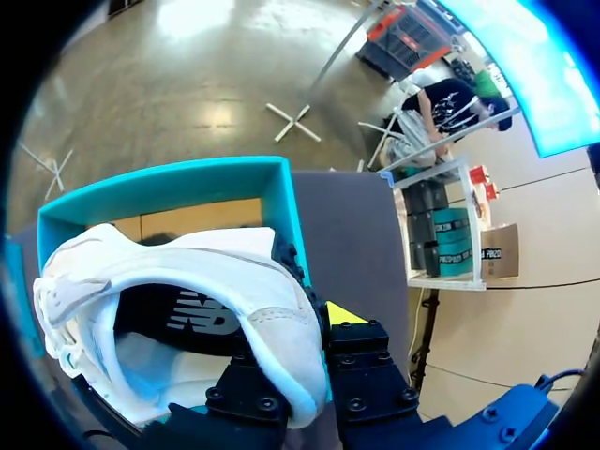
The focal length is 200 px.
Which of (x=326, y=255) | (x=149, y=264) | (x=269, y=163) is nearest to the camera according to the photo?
(x=149, y=264)

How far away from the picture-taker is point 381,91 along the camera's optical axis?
5.942 ft

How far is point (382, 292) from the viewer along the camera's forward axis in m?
0.409

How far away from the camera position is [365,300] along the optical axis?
38.8cm

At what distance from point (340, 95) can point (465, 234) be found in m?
1.588

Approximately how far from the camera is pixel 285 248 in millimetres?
131

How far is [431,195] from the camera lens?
3.974 ft

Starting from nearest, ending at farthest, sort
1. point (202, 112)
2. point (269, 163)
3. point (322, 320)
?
point (322, 320) < point (269, 163) < point (202, 112)

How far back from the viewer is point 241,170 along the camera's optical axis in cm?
19.3

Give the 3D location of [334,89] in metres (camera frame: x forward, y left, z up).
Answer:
(1.497, -0.196, 1.317)

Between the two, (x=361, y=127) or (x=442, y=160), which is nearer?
(x=442, y=160)

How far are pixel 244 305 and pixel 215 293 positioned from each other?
0.043ft

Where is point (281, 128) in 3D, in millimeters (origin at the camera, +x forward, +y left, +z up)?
(1214, 215, 696)

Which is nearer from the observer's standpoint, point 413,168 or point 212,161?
point 212,161

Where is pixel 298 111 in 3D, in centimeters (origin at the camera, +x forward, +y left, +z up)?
(129.6, 11.1, 90.3)

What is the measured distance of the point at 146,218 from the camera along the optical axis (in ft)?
0.756

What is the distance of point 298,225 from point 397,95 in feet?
8.878

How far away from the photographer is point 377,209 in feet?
1.415

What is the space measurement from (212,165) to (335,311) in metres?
0.166

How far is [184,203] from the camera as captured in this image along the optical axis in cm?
24.7

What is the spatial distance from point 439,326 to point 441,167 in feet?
4.691

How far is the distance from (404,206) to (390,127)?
62.3cm
